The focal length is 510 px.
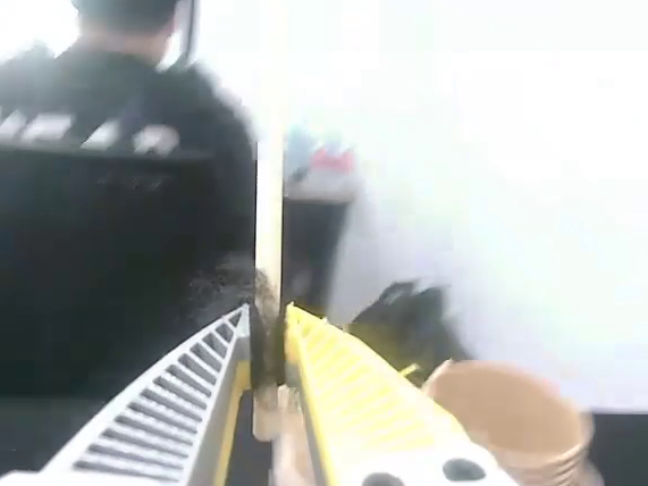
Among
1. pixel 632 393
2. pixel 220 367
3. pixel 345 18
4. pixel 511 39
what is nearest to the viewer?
pixel 220 367

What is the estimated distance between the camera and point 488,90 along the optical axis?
1119 millimetres

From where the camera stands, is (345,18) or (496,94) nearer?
(496,94)

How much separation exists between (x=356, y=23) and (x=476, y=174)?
1.909 ft

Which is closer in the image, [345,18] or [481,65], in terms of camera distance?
[481,65]

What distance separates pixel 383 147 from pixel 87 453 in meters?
1.371

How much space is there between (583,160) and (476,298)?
0.390m

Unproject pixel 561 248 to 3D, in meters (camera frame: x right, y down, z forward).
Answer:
(0.423, 0.009, 0.938)

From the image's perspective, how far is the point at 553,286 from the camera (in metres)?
0.956

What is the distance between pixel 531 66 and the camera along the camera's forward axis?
3.317 feet

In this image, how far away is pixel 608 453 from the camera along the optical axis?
54.8 cm

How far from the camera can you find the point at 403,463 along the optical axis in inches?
3.04

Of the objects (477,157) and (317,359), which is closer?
(317,359)

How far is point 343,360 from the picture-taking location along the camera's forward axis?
0.356 feet

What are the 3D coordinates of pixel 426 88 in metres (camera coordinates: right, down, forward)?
(0.254, -0.386, 1.284)

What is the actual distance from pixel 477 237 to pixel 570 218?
0.840 ft

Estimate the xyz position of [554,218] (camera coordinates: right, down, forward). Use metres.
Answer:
(0.419, -0.045, 0.954)

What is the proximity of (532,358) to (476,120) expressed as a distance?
0.515 meters

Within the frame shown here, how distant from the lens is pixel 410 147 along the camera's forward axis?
1.334 metres

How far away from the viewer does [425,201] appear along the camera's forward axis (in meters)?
1.305

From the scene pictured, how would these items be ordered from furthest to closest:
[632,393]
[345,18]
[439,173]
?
[345,18], [439,173], [632,393]

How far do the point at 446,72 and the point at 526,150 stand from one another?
0.323 meters

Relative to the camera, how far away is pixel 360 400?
0.096 metres
